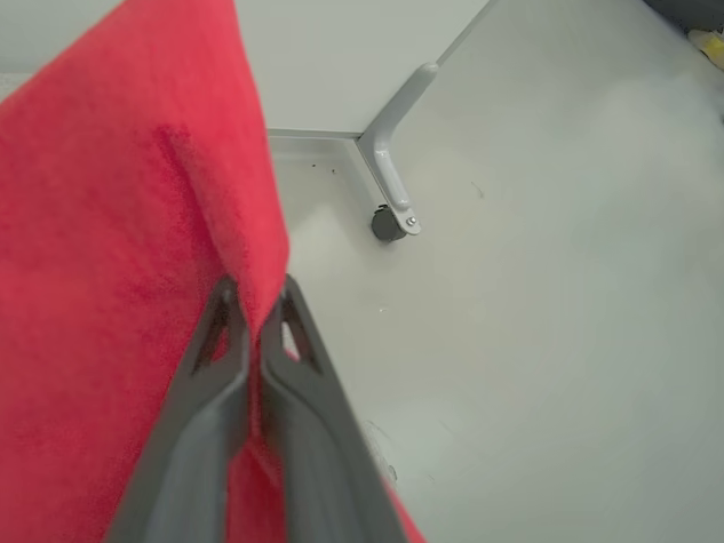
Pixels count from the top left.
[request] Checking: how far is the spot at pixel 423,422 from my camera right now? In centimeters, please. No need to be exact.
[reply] 83 centimeters
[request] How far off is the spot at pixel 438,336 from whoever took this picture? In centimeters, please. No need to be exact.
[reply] 92 centimeters
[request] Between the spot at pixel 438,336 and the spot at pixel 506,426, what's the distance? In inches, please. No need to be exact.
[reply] 6 inches
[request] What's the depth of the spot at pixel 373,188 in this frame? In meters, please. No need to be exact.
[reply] 1.02 meters
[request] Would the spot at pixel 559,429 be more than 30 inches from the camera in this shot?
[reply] yes
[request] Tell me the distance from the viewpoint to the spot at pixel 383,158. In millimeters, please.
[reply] 1005 millimeters
